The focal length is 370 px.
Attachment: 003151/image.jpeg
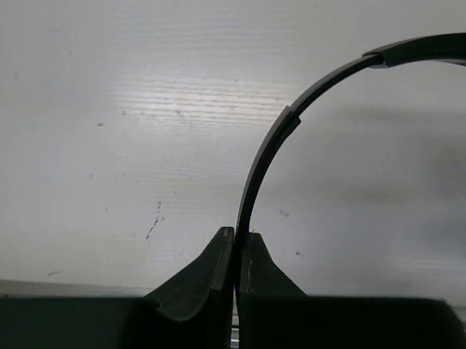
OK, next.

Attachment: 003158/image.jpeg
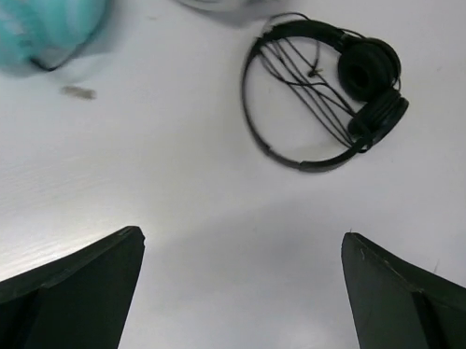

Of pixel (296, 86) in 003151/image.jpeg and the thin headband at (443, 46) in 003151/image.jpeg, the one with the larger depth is pixel (296, 86) in 003151/image.jpeg.
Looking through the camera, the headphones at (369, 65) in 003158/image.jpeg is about 40cm away.
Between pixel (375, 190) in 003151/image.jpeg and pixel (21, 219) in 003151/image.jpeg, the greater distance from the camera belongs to pixel (21, 219) in 003151/image.jpeg.
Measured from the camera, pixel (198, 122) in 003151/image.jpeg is 34cm away.
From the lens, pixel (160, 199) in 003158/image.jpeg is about 38cm away.
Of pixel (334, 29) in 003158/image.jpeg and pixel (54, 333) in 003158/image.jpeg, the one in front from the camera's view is pixel (54, 333) in 003158/image.jpeg.
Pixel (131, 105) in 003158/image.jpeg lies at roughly 40cm from the camera.
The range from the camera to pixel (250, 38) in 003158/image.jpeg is 44cm.
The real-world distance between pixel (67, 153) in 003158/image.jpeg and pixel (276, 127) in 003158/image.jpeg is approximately 22cm.
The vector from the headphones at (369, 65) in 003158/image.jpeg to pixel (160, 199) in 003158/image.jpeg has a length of 27cm.
